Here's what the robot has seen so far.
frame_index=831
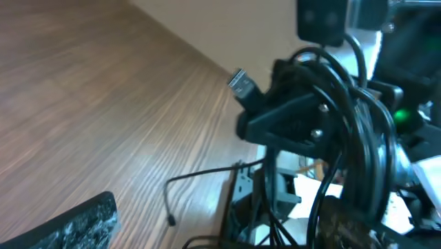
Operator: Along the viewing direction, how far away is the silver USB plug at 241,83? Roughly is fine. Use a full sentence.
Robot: From where the picture was taken, the silver USB plug at 241,83 is about 0.15 m away.
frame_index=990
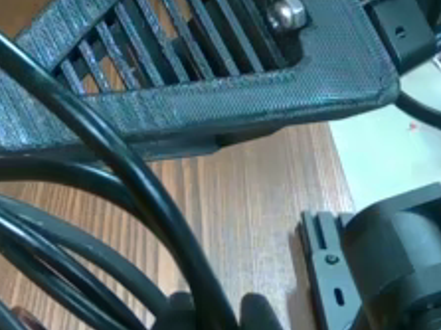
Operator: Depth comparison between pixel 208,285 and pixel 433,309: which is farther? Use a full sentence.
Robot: From the camera's viewpoint, the farther of pixel 208,285 and pixel 433,309 is pixel 433,309.
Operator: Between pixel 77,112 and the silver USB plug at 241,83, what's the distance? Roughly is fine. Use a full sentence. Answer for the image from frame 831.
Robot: The direct distance between pixel 77,112 and the silver USB plug at 241,83 works out to 0.41 m.
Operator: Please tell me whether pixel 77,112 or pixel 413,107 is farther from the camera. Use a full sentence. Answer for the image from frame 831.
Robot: Of pixel 77,112 and pixel 413,107, the more distant from the viewpoint is pixel 77,112.
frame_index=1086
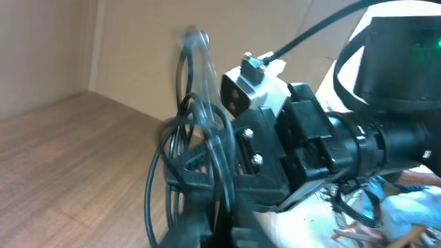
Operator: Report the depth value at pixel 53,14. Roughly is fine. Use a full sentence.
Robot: The estimated depth of pixel 53,14 from the camera is 0.62 m.
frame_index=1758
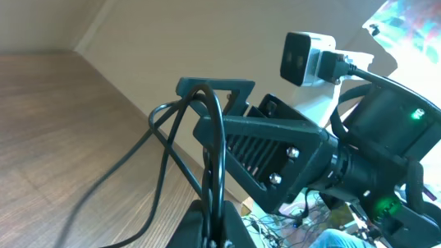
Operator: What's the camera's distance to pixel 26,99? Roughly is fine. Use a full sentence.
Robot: The estimated depth of pixel 26,99 from the camera is 0.60 m.
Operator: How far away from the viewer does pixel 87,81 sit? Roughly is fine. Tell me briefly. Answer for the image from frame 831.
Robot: Pixel 87,81 has a depth from the camera of 0.49 m.
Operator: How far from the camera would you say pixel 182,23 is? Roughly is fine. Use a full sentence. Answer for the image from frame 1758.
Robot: The estimated depth of pixel 182,23 from the camera is 0.82 m.
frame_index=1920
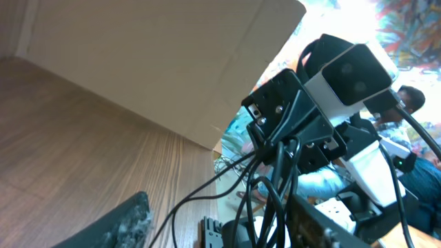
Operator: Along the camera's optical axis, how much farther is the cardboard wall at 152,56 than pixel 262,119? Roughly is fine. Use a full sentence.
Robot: The cardboard wall at 152,56 is farther from the camera than pixel 262,119 by 0.58 m.
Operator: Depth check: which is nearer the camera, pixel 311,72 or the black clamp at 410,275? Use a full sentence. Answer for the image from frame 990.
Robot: Of pixel 311,72 and the black clamp at 410,275, the lower depth value goes to pixel 311,72.
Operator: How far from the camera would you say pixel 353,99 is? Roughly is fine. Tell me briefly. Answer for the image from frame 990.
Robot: Pixel 353,99 sits 0.13 m from the camera.
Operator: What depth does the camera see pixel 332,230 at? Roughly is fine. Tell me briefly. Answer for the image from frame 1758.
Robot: In camera coordinates, pixel 332,230 has a depth of 1.69 m.
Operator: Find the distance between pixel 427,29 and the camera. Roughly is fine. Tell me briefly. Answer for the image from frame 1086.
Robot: The z-distance from the camera to pixel 427,29 is 0.14 m.
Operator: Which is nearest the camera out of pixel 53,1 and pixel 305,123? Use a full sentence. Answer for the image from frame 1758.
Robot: Of the two, pixel 53,1 and pixel 305,123, the one nearest the camera is pixel 305,123.
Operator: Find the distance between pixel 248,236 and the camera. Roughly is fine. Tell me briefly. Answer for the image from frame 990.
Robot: In camera coordinates, pixel 248,236 has a depth of 0.56 m.
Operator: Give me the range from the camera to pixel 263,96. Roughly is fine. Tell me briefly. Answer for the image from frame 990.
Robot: The range from the camera to pixel 263,96 is 0.13 m.
